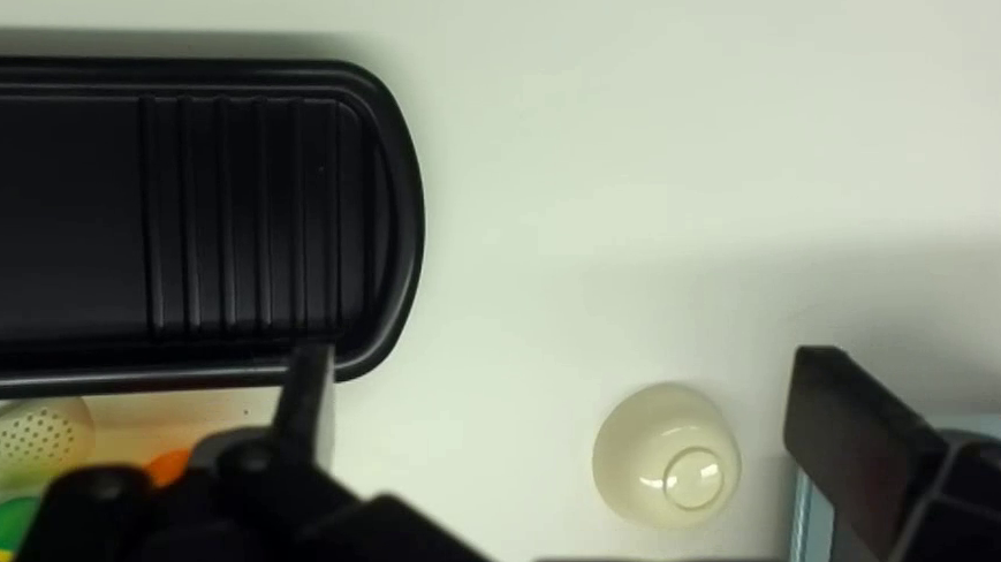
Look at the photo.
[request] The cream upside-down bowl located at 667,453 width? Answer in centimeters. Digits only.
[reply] 7.8
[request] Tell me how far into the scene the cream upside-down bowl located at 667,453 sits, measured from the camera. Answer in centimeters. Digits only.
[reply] 44.4
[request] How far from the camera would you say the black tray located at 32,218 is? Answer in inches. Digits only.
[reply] 15.6
